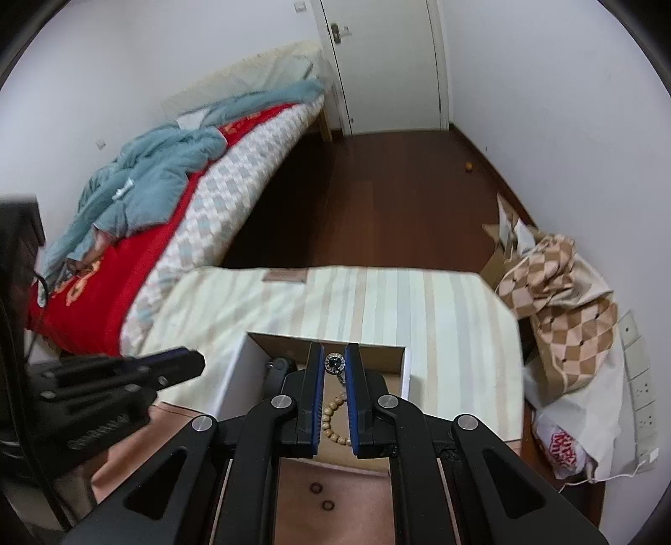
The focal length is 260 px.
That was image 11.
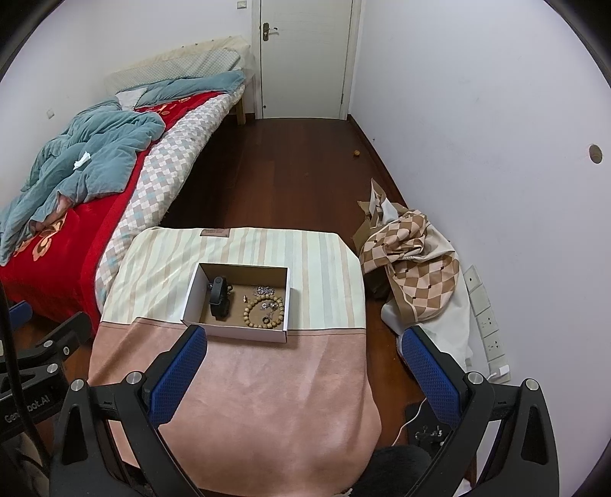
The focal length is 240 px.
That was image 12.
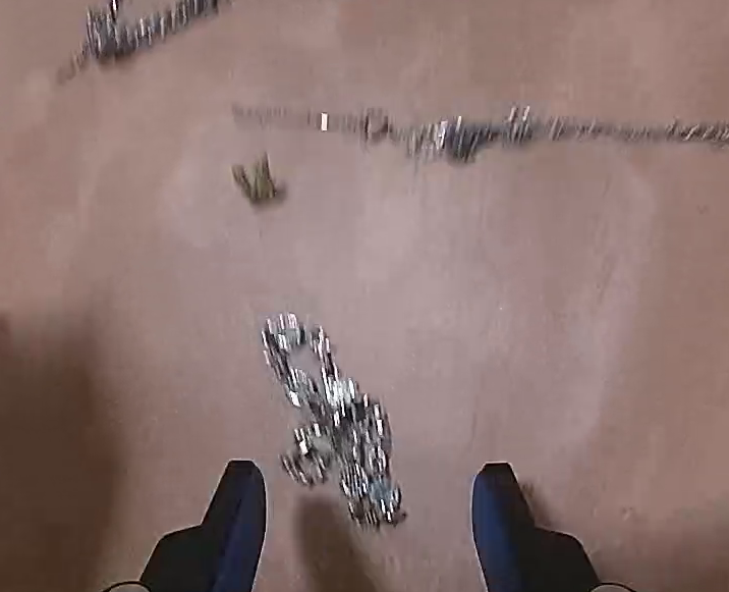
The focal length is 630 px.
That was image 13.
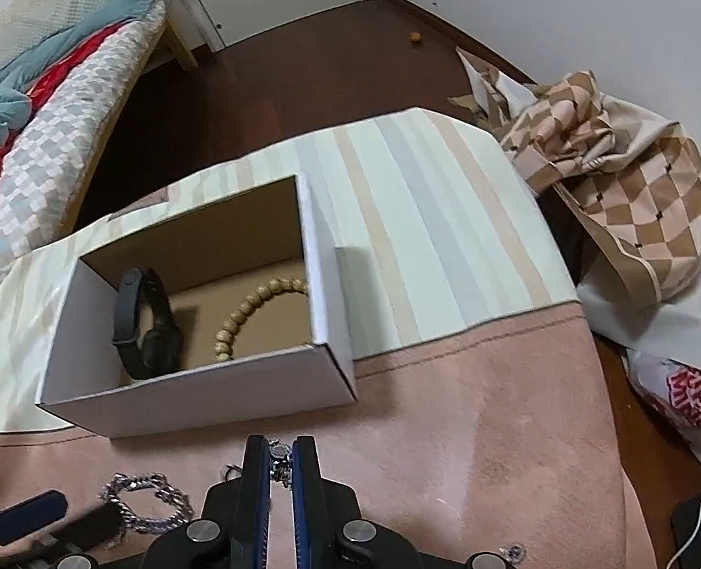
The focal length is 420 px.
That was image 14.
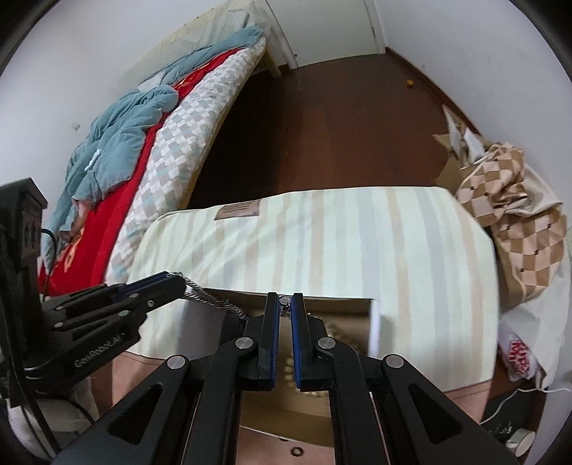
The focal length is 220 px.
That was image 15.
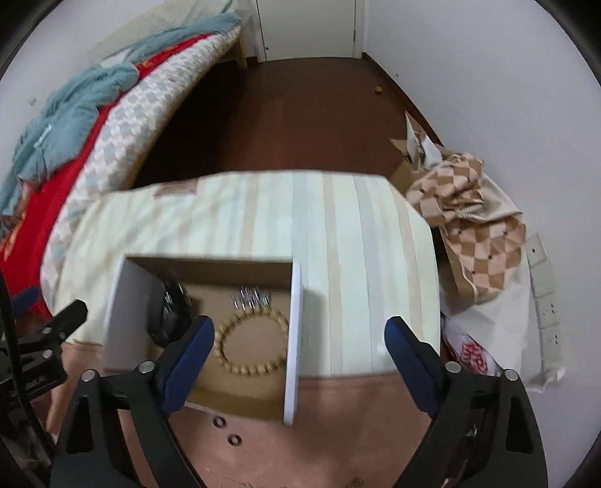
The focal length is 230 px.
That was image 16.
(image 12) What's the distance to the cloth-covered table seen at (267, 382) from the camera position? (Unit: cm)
36.0 centimeters
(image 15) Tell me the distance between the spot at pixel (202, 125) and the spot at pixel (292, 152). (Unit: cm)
53.1 centimeters
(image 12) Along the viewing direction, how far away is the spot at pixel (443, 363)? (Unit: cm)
7.5 centimeters
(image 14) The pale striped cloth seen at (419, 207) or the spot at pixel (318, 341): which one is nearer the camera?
the spot at pixel (318, 341)
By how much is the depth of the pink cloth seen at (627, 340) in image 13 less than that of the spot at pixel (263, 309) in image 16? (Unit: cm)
8.4 centimeters
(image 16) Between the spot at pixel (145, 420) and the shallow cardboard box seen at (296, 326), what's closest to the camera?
the spot at pixel (145, 420)
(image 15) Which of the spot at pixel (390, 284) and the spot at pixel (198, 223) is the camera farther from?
the spot at pixel (198, 223)
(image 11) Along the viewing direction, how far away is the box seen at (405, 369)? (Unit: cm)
21.4 centimeters
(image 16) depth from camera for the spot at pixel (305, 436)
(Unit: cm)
17.1 centimeters
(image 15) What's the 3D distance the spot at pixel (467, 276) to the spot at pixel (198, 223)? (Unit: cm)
38.7 centimeters
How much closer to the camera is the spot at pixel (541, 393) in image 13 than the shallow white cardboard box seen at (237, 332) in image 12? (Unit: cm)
23.0 centimeters
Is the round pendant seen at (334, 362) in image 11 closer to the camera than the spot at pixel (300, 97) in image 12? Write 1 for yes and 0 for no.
1
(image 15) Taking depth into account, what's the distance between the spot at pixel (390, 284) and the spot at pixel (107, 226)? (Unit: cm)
57.1 centimeters
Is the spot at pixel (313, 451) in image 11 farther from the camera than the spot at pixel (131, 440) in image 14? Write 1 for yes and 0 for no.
0
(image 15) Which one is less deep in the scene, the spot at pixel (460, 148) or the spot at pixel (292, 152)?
the spot at pixel (460, 148)
